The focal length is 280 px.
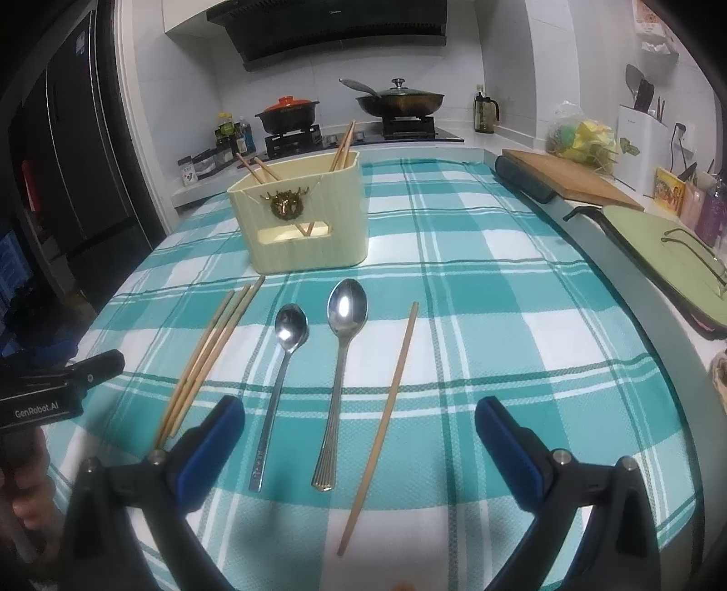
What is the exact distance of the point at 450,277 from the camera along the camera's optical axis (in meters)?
0.310

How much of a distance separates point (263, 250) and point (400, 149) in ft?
1.802

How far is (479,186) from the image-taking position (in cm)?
53.3

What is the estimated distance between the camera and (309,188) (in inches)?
10.93

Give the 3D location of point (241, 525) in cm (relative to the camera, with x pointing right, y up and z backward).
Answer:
(-8.1, -14.6, -14.0)

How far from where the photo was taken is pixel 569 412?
16.7 centimetres

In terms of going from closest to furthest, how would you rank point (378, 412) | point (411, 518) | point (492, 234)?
point (411, 518)
point (378, 412)
point (492, 234)

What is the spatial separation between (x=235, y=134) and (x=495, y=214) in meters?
1.180

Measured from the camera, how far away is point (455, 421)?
187 mm

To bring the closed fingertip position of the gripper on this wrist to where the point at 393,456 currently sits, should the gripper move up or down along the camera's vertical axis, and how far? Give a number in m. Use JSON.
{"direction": "down", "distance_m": 0.061}

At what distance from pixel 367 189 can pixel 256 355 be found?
45.3 centimetres

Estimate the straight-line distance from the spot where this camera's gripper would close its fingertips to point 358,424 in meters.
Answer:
0.081

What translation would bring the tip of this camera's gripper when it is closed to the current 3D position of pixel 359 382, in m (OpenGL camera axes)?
(0.000, -0.019, -0.096)

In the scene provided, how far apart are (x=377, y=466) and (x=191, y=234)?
635 mm

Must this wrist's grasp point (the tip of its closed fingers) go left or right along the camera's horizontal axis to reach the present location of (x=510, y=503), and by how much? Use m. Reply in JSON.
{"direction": "right", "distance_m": 0.098}

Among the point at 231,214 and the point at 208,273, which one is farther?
the point at 231,214

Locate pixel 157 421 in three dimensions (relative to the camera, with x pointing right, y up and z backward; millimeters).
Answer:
(-197, -104, -207)

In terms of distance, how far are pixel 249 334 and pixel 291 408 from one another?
10.6cm

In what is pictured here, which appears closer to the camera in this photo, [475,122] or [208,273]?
[208,273]

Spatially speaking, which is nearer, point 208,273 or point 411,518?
point 411,518

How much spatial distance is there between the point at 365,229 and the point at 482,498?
1.051 ft

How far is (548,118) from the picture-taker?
57.2cm

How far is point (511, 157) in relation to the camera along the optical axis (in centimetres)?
49.0

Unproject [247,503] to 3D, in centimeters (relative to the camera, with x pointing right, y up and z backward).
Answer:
(-7.9, -13.4, -15.4)

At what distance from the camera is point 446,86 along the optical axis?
90.2 centimetres

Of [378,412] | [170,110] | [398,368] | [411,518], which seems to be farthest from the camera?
[170,110]

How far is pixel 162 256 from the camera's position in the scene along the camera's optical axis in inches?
19.80
